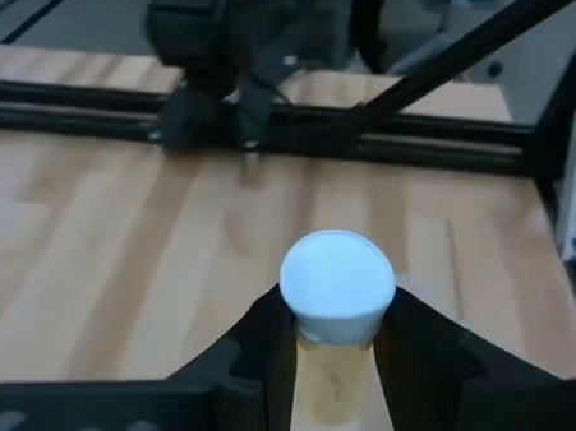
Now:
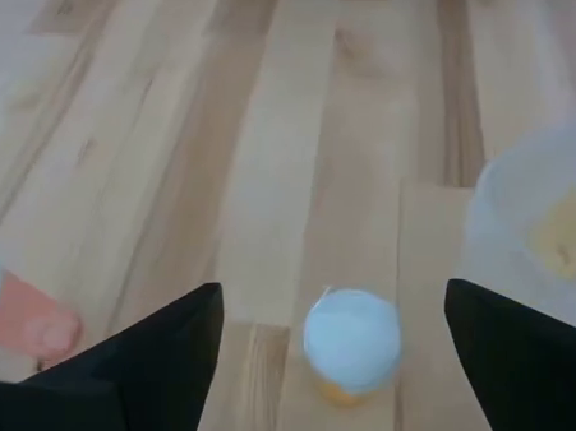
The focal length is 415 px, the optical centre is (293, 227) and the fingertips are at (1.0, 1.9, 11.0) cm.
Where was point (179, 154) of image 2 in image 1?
[107, 301]
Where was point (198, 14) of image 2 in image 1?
[137, 193]
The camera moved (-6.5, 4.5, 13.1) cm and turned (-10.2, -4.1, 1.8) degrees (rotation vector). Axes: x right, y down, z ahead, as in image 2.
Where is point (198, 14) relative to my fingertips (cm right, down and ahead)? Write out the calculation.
Match in image 1: (137, 193)
Lens distortion: small
Without the rotation = (137, 193) rotated by (10.2, 4.1, -1.8) degrees = (164, 123)
Shift in y = 123 − 14 = 109 px
Pixels from centre = 123 − 227 = -104 px
Depth = (focal length × move down − pixels from centre × move ahead) / shift = (415 × 4.5 − (-104) × 13.1) / 109 = (1867.5 − (-1362.4)) / 109 = 3229.9 / 109 = 29.6 cm
Right of the camera ≈ -6.8 cm
Down from the camera ≈ -15.4 cm
From the fingertips = (right, down, depth) − fingertips = (-6.8, -15.4, 29.6) − (1.0, 1.9, 11.0) = (-7.8, -17.3, 18.6) cm
Between the fingers? no
